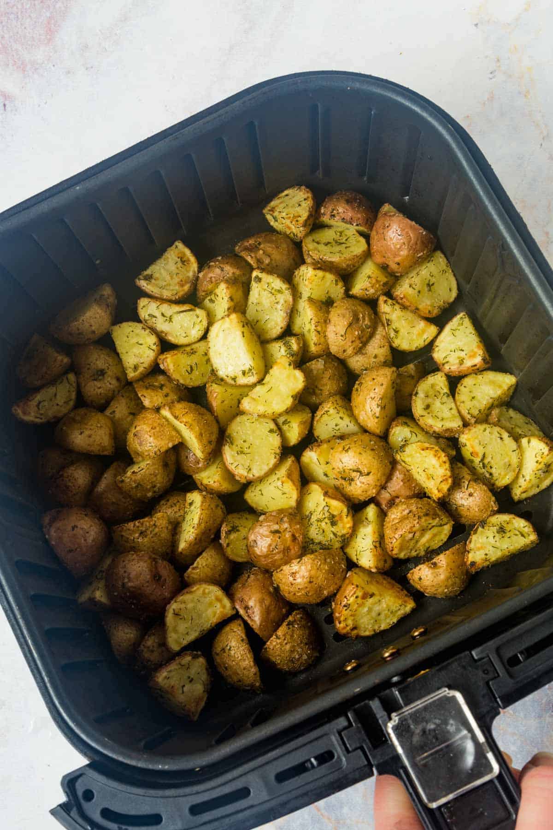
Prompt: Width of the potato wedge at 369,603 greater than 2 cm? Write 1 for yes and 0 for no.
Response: 1

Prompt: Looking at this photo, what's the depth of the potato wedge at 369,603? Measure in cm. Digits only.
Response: 46.5

